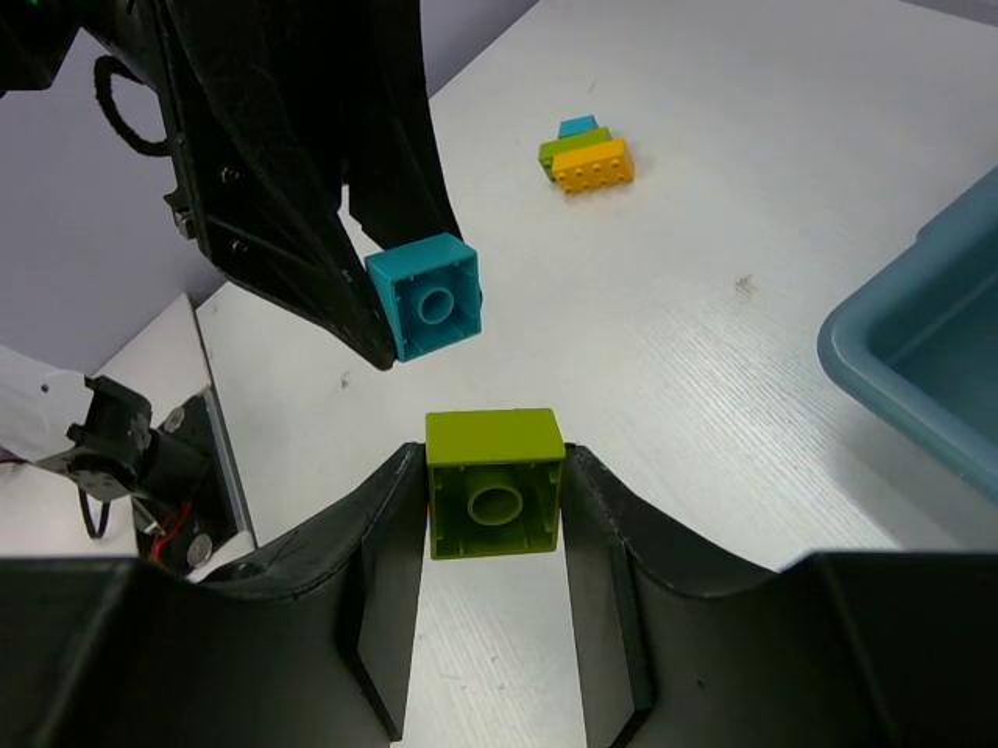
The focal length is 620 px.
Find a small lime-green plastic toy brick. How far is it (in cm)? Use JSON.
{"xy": [493, 460], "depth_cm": 13.6}
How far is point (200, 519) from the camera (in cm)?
57.3
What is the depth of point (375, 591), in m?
0.085
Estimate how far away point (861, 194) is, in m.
0.422
